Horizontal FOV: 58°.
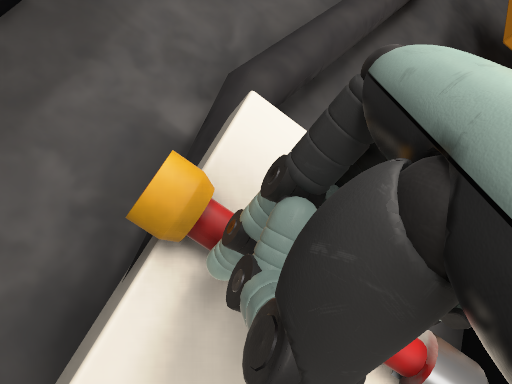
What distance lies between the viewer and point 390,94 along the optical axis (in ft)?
0.321

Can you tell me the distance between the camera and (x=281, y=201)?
0.443ft

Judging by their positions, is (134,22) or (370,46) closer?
(134,22)

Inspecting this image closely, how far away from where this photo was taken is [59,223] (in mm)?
235

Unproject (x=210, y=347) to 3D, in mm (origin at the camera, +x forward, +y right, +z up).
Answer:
(171, -17, -58)

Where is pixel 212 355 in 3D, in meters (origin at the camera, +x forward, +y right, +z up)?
(0.171, -0.016, -0.061)

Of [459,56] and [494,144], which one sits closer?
[494,144]

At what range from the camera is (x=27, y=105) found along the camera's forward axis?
250mm

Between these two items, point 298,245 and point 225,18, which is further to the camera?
point 225,18

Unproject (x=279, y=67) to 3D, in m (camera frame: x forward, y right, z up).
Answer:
(0.286, 0.015, 0.077)

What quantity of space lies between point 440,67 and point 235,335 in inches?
4.96

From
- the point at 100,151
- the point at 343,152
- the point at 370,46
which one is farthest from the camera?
the point at 370,46

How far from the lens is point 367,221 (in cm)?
7.7

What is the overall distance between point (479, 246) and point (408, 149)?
0.030 m

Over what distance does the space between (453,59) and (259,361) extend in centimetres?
7.5

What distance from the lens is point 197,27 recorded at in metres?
0.330

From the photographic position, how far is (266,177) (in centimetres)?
15.1

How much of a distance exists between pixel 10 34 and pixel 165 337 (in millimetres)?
202

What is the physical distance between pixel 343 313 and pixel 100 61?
9.89 inches

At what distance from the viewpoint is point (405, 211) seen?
76mm

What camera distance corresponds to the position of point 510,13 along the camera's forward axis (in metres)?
0.363

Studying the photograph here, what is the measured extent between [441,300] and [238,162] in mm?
142

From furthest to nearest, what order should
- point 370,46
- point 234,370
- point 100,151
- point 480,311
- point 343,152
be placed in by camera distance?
1. point 370,46
2. point 100,151
3. point 234,370
4. point 343,152
5. point 480,311
